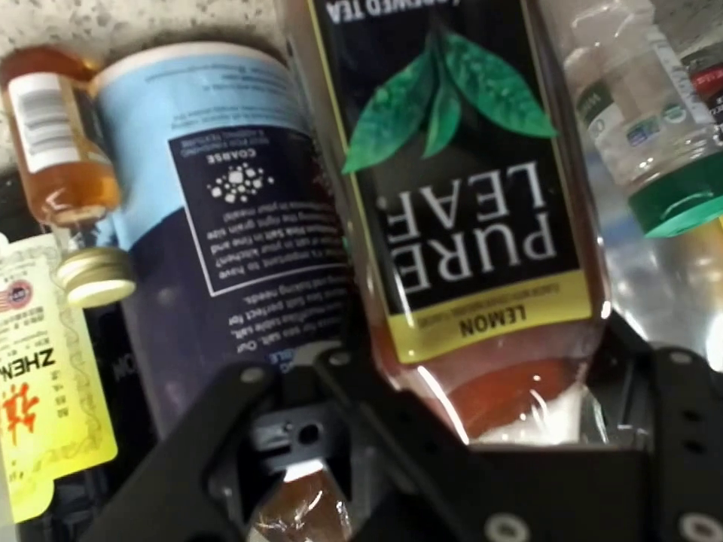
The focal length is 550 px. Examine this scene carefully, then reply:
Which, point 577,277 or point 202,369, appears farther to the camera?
point 202,369

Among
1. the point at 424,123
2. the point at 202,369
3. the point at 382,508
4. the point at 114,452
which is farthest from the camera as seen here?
the point at 114,452

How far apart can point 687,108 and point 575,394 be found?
132 millimetres

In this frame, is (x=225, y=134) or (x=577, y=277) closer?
(x=577, y=277)

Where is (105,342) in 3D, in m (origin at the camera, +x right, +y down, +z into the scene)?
(-0.099, 0.028, 0.216)

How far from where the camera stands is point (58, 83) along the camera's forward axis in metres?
0.164

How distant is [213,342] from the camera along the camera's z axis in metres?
0.173

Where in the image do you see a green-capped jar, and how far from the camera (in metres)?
(672, 143), 0.203 metres

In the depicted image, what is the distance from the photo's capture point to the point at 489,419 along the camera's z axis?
13.4 cm

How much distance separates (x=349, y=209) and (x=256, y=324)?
62 millimetres

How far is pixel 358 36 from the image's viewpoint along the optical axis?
0.125 m

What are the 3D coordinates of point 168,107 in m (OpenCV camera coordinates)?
(-0.064, -0.055, 0.187)

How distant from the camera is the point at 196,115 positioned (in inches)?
7.41

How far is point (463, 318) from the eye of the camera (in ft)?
0.422

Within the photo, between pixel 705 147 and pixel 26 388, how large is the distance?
26.3 cm

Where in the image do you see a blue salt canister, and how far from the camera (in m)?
(220, 226), 0.181 m

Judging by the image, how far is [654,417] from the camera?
0.094 m

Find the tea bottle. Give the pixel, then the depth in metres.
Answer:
(461, 181), 0.128 metres

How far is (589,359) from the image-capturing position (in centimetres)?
13.7
